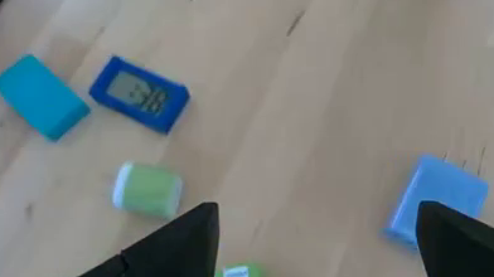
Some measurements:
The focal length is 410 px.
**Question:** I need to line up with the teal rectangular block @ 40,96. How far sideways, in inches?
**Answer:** 7.2 inches left

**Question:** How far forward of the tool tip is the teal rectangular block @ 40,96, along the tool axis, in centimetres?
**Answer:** 18.8 centimetres

